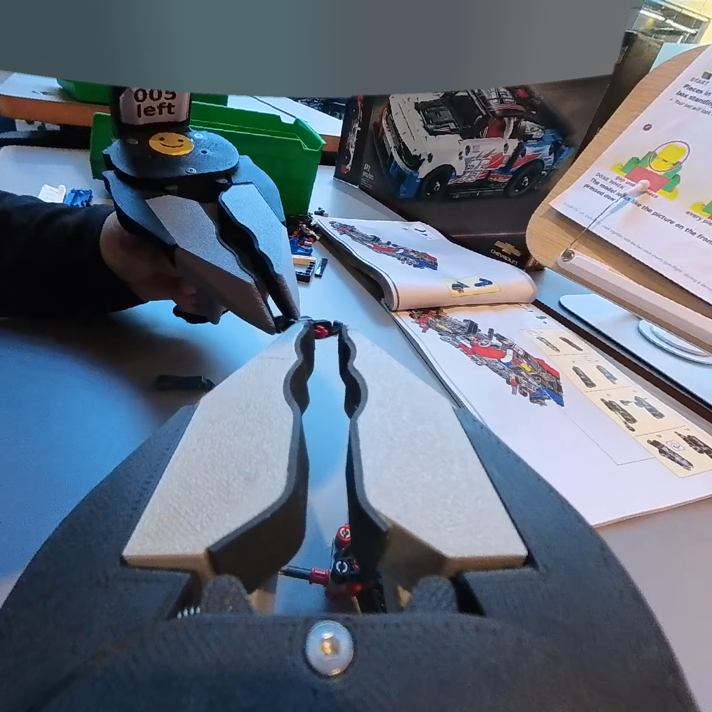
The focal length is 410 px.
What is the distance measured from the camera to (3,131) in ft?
3.028

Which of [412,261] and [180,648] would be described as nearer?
[180,648]

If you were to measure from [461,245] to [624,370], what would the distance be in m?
0.311

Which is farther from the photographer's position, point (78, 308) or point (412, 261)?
point (412, 261)

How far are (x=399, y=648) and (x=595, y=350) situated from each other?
471 millimetres

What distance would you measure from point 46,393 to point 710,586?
409 mm

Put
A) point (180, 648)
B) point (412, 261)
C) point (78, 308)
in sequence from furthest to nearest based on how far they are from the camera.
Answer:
point (412, 261)
point (78, 308)
point (180, 648)

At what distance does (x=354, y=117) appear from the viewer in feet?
2.517

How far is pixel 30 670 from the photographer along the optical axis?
4.7 cm

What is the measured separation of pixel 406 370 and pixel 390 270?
1.136 feet

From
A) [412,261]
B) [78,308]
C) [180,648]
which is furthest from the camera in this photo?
[412,261]

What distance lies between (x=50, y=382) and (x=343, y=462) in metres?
0.201

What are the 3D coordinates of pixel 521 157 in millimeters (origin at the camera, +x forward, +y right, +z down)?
(555, 214, -258)

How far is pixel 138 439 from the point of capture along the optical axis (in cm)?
23.4

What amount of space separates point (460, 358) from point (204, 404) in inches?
12.03

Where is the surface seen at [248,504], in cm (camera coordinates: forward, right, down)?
(7.0, -1.9, 2.6)

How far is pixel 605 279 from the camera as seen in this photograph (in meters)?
0.405

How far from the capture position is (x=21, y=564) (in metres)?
0.168

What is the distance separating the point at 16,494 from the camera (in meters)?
0.191

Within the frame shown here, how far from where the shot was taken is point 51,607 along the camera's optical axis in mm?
53

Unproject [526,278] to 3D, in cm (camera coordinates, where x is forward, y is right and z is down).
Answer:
(49.1, 19.6, -9.0)

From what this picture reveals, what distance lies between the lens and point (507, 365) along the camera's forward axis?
37.7 cm
